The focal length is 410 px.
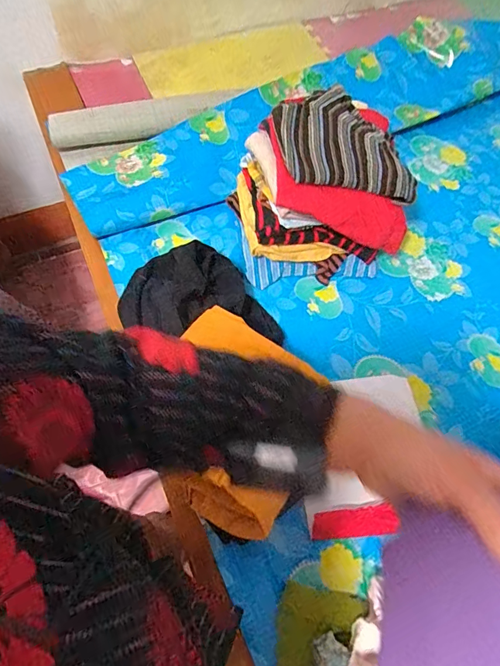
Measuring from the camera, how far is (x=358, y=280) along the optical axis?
0.868 metres

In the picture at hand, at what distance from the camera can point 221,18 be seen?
1.303m

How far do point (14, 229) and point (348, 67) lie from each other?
1224mm

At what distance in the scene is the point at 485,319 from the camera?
33.37 inches

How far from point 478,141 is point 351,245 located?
581 mm

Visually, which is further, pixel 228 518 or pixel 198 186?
pixel 198 186

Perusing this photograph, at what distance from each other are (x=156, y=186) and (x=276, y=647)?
85.9cm

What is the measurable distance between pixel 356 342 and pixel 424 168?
0.543m

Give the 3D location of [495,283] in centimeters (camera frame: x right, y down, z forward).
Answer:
(52.8, -10.7, 89.0)

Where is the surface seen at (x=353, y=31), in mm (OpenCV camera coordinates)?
(318, -929, 1270)

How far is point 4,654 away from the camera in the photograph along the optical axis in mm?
166

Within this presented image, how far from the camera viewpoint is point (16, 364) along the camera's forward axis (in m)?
0.236

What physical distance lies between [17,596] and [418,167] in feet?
3.743

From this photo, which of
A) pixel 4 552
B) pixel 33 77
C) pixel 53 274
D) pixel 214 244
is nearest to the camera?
pixel 4 552

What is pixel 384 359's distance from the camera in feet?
2.608

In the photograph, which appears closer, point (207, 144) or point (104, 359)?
point (104, 359)

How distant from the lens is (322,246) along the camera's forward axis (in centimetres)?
82.4

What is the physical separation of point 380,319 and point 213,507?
504 mm

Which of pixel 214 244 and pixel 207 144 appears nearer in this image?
pixel 214 244

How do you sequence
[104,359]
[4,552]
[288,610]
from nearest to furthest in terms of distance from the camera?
[4,552] → [104,359] → [288,610]

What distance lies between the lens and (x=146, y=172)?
0.932 m

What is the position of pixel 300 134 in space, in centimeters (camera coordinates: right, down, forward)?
(9.1, -36.2, 75.4)

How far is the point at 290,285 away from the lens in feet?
2.831
